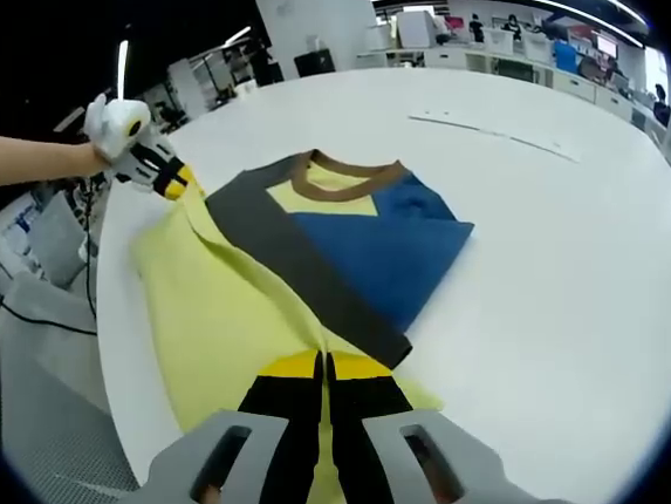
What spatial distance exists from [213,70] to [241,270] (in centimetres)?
632.3

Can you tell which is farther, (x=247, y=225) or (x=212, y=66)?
(x=212, y=66)

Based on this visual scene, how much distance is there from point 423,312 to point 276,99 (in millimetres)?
918

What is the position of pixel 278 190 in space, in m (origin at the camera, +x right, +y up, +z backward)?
(-0.068, 0.073, -0.285)

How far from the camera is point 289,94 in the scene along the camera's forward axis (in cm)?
77.7

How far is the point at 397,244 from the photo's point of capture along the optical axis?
17.5 centimetres

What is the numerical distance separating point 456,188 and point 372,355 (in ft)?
0.60

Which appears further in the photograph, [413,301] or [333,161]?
[333,161]

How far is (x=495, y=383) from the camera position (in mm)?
103

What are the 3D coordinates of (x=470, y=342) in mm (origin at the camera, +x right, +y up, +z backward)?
(80, -55, -125)

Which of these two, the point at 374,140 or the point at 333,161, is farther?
the point at 374,140

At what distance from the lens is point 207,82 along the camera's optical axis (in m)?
4.31

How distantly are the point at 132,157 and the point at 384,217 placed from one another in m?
0.32

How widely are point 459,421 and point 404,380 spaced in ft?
0.14

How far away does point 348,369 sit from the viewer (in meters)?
0.09

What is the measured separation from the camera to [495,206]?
0.19 m

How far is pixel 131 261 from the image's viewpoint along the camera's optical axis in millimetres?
281

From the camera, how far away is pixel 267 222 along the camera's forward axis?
24.1cm

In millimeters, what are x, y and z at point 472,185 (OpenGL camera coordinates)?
(138, 65, -216)

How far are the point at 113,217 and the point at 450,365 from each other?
779 millimetres

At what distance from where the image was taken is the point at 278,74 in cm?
276.2

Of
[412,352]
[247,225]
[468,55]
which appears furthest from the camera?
[468,55]

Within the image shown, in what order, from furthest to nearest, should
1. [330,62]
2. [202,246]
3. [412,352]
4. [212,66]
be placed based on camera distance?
[212,66]
[330,62]
[202,246]
[412,352]
